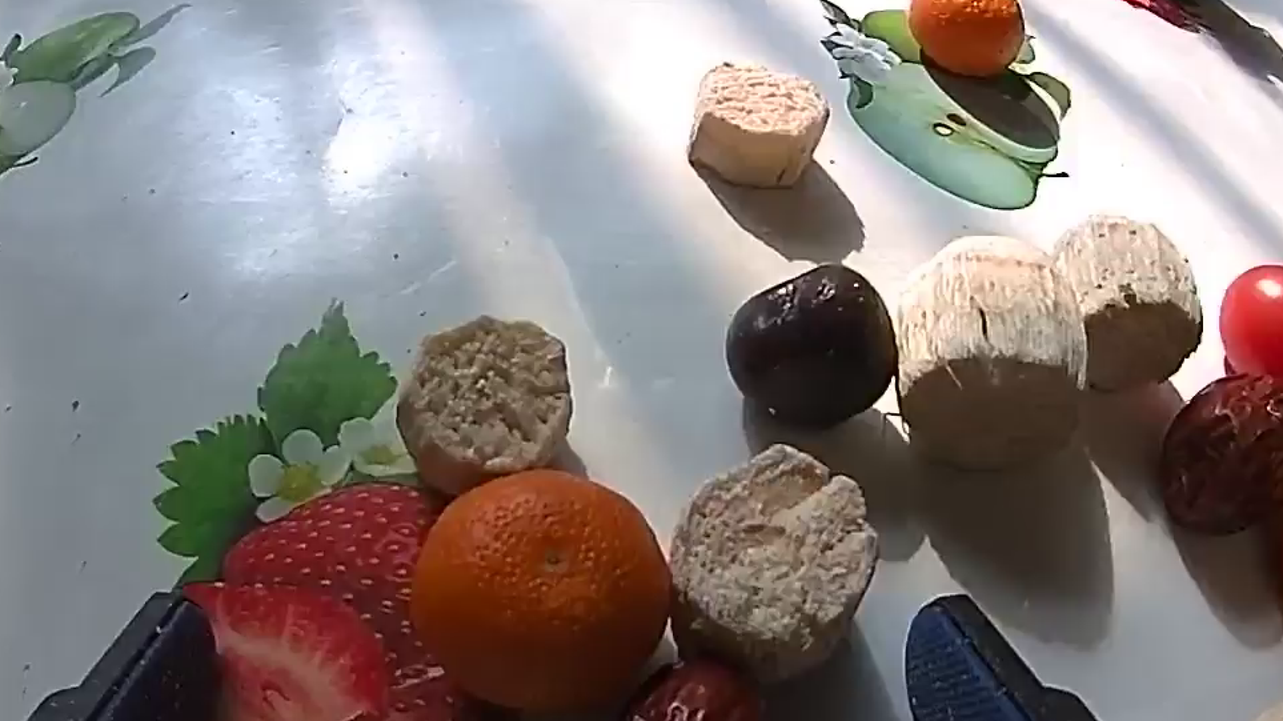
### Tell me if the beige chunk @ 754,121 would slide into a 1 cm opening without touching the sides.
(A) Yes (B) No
(B) No

